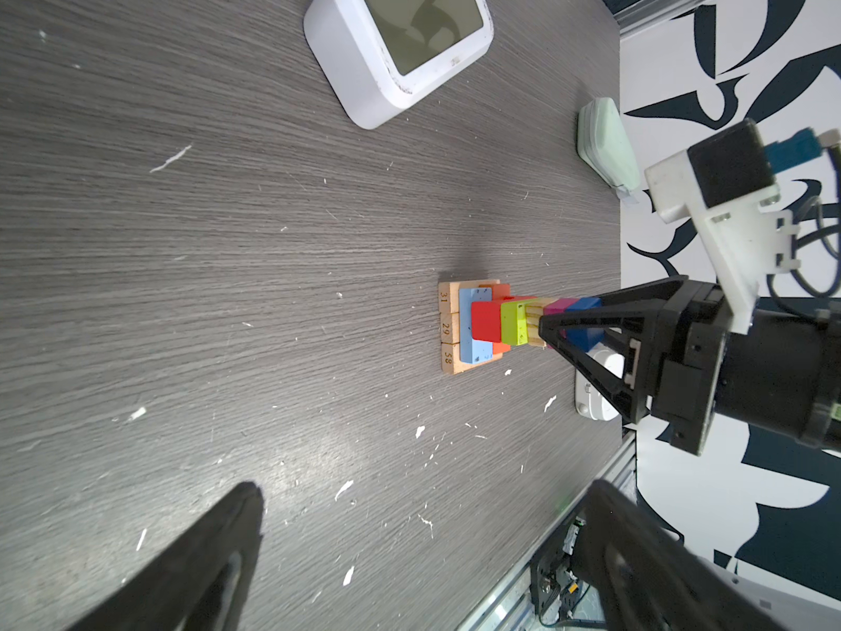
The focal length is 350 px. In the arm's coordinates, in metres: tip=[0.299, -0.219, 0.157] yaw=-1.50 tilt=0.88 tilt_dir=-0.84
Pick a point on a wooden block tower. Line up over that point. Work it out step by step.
Wooden block tower: pixel (486, 322)
Going straight down, the gripper lands at: (237, 405)
Gap right in the picture ≈ 0.176 m
Gap up in the picture ≈ 0.041 m
Picture right, in the arm's axes = (cos(yaw), sin(yaw)) = (cos(-1.50), sin(-1.50)) = (0.071, -0.997)
Picture up, in the arm's axes = (-sin(yaw), cos(yaw)) = (0.997, 0.071)
Move = gap right × picture right + gap up × picture up = 0.176 × (0.071, -0.997) + 0.041 × (0.997, 0.071) = (0.053, -0.173) m
Goal = tip + move = (0.299, -0.219) + (0.053, -0.173) = (0.352, -0.392) m
Distance to move = √(0.053² + (-0.173)²) = 0.181 m
Lined up before moving (within 0.02 m)? 0.181 ≥ 0.02, so no
